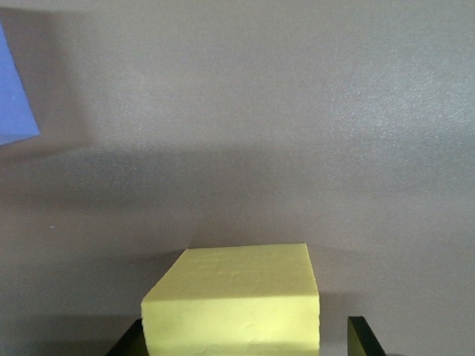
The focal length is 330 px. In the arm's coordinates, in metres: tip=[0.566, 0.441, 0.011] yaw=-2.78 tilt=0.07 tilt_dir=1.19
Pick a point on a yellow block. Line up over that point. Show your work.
Yellow block: pixel (233, 331)
Going straight down, the gripper lands at: (251, 323)
Offset right in the image ≈ 0.000 m
Offset up in the image ≈ 0.025 m, after correcting for the viewing angle (in raw pixels, the point is below the landing spot)
Image right, in the arm's axes = (cos(yaw), sin(yaw)) = (cos(-2.78), sin(-2.78)) = (-0.935, -0.354)
Image up, in the arm's axes = (-sin(yaw), cos(yaw)) = (0.354, -0.935)
Move = offset right × image right + offset up × image up = 0.000 × (-0.935, -0.354) + 0.025 × (0.354, -0.935) = (0.009, -0.023) m
New position = tip + move = (0.566, 0.441) + (0.009, -0.023) = (0.575, 0.418) m
Distance to move = √(0.009² + (-0.023)²) = 0.025 m
Lined up before moving (within 0.02 m)? 0.025 ≥ 0.02, so no
